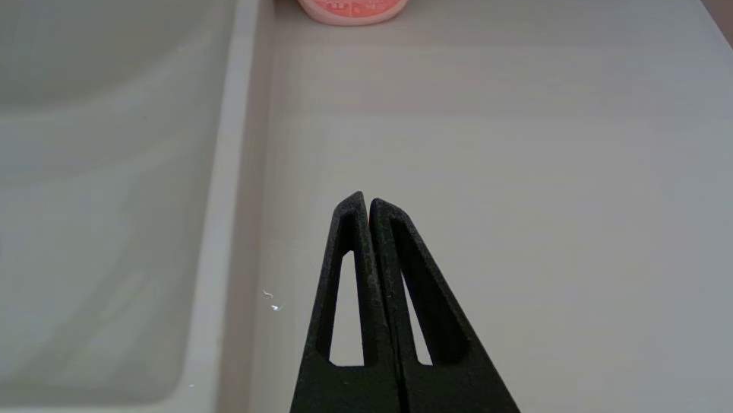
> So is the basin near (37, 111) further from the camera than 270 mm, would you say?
yes
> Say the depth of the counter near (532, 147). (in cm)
about 34.8 cm
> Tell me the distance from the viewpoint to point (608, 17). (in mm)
about 429 mm
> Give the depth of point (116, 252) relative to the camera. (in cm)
about 32.1 cm
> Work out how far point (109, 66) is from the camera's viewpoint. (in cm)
about 39.0 cm
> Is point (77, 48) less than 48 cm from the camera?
yes
